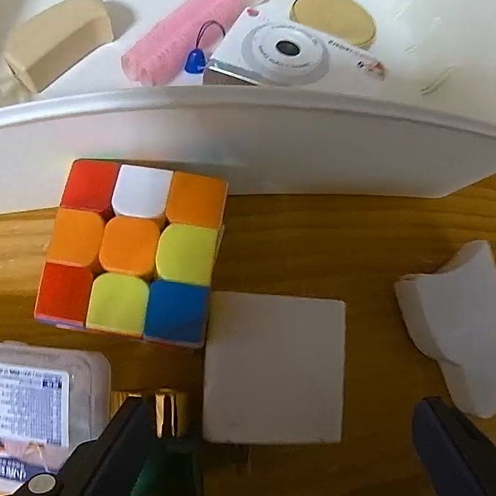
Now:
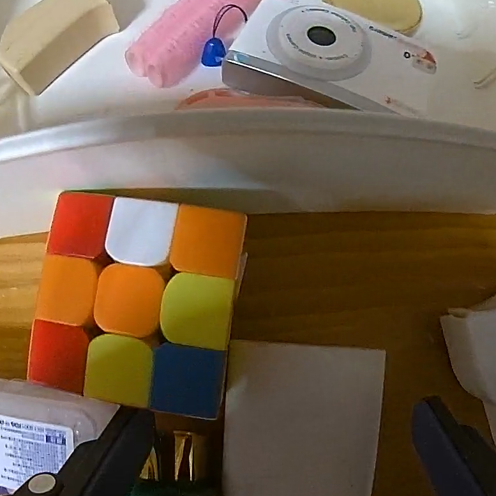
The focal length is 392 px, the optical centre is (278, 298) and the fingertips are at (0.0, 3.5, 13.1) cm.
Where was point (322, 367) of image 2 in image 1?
[290, 314]
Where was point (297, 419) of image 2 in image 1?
[269, 361]
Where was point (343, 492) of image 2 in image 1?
[314, 431]
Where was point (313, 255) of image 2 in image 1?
[282, 231]
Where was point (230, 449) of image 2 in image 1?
[210, 393]
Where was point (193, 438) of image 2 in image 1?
[175, 395]
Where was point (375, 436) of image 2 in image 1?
[340, 377]
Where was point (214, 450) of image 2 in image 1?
[194, 406]
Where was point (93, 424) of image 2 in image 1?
[90, 373]
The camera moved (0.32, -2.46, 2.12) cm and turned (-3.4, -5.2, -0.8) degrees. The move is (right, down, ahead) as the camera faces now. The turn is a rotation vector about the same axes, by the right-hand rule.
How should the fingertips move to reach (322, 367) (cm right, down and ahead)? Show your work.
In image 1: (290, 314)
Lens distortion: small
Without the rotation = (290, 314) rotated by (3.4, 5.2, 0.8) degrees = (326, 291)
Shift in y = 291 - 367 = -76 px
Pixels from centre = 291 - 298 = -7 px
Depth = (focal length · move down - pixels from centre · move ahead) / shift = (392 · (-2.46) - (-7) · 2.12) / (-76) = (-964.32 - (-14.84)) / (-76) = -949.48 / (-76) = 12.5 cm
Right of the camera = (x - centre x) · depth / focal length = (322 - 278) · 12.5 / 392 = 1.4 cm
Down from the camera = (y - centre y) · depth / focal length = (367 - 298) · 12.5 / 392 = 2.2 cm
From the fingertips = (right, down, depth) - fingertips = (1.4, 2.2, 12.5) - (0.0, 3.5, 13.1) = (1.4, -1.3, -0.6) cm
Between the fingers? maybe
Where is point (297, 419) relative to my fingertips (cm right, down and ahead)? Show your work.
In image 1: (269, 361)
Lens distortion: small
Without the rotation = (269, 361) rotated by (3.4, 5.2, 0.8) degrees = (304, 338)
Shift in y = 338 - 419 = -81 px
Pixels from centre = 338 - 298 = 40 px
Depth = (focal length · move down - pixels from centre · move ahead) / shift = (392 · (-2.46) - 40 · 2.12) / (-81) = (-964.32 - 84.8) / (-81) = -1049.12 / (-81) = 13.0 cm
Right of the camera ≈ 0.7 cm
Down from the camera ≈ 4.2 cm
From the fingertips = (right, down, depth) - fingertips = (0.7, 4.2, 13.0) - (0.0, 3.5, 13.1) = (0.7, 0.7, -0.1) cm
Between the fingers? yes
